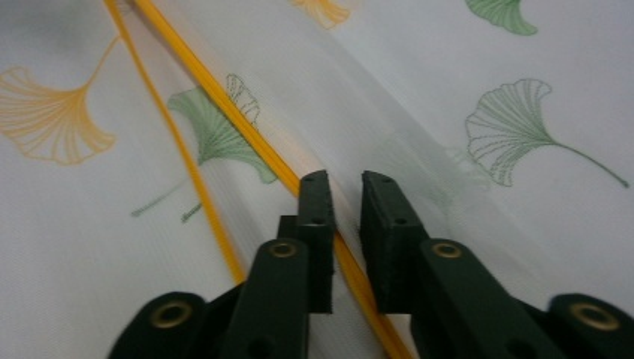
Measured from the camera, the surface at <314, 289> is 0.071 meters away.
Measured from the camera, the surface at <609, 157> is 0.124 meters away.
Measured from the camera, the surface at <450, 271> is 0.062 meters away.
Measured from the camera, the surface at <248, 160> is 0.109 meters away.
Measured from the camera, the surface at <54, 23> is 0.142 meters away.
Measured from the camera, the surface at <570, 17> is 0.155 meters away.
